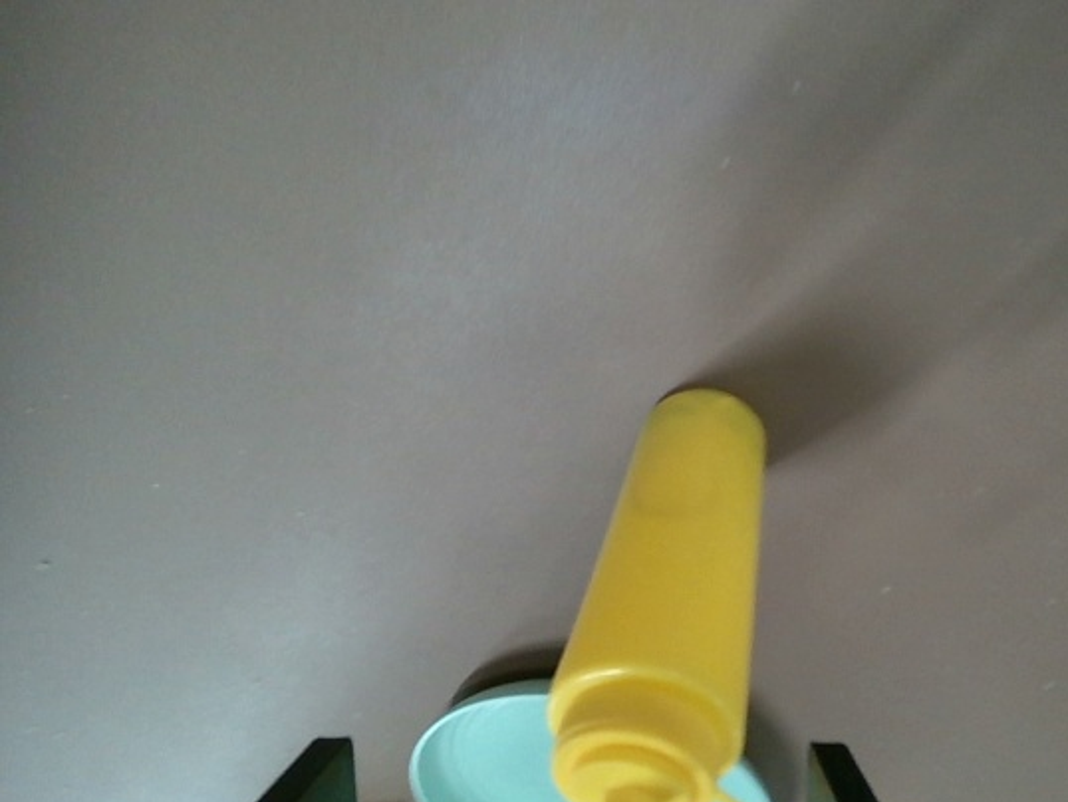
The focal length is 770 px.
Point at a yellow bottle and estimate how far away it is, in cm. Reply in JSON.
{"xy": [650, 689], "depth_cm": 17.0}
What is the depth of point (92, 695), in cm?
47.8
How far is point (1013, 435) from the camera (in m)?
0.27
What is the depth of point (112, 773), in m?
0.54
